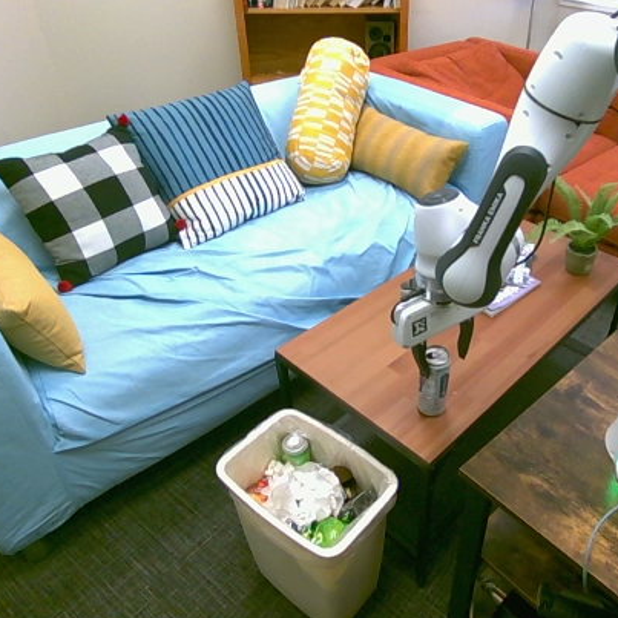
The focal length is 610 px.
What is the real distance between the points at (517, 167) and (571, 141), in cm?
7.5
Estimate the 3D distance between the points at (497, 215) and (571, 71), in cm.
19.8
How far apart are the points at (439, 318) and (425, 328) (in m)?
0.032
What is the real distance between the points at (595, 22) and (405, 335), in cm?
54.6
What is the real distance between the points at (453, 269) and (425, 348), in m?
0.251
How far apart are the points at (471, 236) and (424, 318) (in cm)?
23.8
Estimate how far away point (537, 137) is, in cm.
77.7
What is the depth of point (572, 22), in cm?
72.1
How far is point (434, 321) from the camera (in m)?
1.052
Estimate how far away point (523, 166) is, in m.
0.778
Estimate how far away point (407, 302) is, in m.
1.014
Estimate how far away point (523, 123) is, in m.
0.786
